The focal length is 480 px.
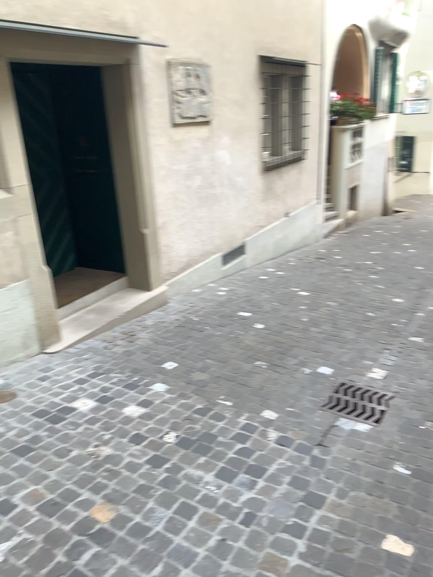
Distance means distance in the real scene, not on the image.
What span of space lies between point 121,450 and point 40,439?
463 mm

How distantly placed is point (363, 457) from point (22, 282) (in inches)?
103

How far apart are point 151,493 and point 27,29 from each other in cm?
317

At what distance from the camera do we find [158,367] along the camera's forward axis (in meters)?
3.56

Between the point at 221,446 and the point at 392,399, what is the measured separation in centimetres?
130

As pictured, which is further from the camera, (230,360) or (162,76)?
(162,76)

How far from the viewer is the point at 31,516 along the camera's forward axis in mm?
2037

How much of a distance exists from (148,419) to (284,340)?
168 centimetres

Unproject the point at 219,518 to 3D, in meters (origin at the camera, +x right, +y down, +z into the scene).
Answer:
(0.01, 1.03, 2.08)

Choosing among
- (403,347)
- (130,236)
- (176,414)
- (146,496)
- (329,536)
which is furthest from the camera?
(130,236)

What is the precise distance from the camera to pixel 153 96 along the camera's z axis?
187 inches

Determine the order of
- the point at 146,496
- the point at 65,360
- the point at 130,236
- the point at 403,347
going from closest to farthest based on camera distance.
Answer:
the point at 146,496
the point at 65,360
the point at 403,347
the point at 130,236

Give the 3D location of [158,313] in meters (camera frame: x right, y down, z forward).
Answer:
(-0.57, 0.31, 4.71)

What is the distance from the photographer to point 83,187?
15.7 feet

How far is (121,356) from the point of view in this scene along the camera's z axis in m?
3.73

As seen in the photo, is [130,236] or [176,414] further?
[130,236]

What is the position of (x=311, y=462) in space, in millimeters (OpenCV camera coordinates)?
(500, 941, 2506)

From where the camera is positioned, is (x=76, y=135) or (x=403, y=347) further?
(x=76, y=135)

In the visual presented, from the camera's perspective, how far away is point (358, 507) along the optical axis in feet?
7.11

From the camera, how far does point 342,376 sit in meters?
3.54

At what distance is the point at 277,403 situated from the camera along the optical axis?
3113 mm

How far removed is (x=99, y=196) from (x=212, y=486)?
3257 mm

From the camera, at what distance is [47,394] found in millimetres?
3100
